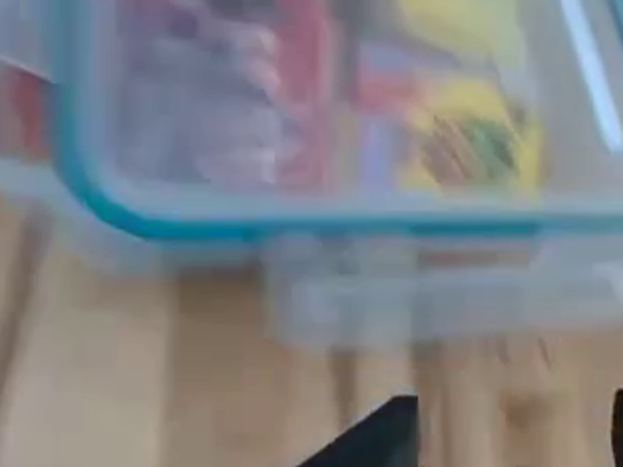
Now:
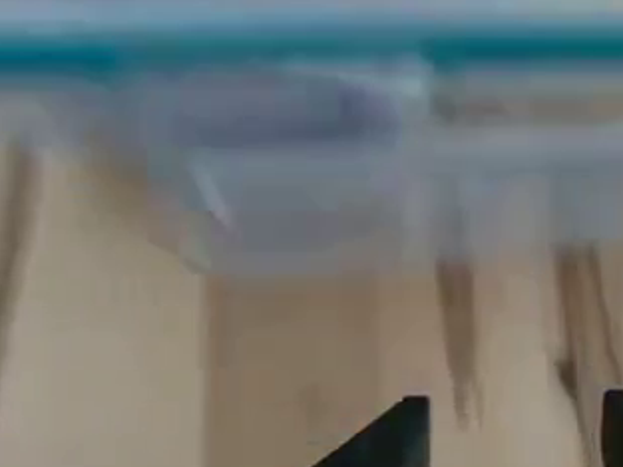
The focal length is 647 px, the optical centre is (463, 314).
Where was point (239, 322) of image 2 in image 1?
[189, 378]
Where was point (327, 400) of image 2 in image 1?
[250, 436]
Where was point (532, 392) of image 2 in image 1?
hidden
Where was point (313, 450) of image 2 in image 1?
out of view
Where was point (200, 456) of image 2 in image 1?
out of view
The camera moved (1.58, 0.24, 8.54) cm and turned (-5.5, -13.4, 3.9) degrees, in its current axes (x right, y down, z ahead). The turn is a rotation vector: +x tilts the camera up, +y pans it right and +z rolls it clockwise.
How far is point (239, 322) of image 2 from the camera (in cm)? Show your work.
Same point in image 1: (189, 378)
Lens distortion: small
Without the rotation = (189, 378) rotated by (5.5, 13.4, -3.9) degrees = (358, 326)
Parallax in x = 358 - 239 = 119 px
Pixels from centre = 358 - 463 = -105 px
Depth = (focal length × move right - pixels from centre × move ahead) / parallax = (647 × 1.58 - (-105) × 8.54) / 119 = (1022.26 - (-896.7)) / 119 = 1918.96 / 119 = 16.1 cm
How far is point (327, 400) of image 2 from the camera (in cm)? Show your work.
Same point in image 1: (250, 436)
Lens distortion: small
Without the rotation = (250, 436) rotated by (5.5, 13.4, -3.9) degrees = (416, 377)
Parallax in x = 416 - 327 = 89 px
Pixels from centre = 416 - 463 = -47 px
Depth = (focal length × move right - pixels from centre × move ahead) / parallax = (647 × 1.58 - (-47) × 8.54) / 89 = (1022.26 - (-401.38)) / 89 = 1423.64 / 89 = 16.0 cm
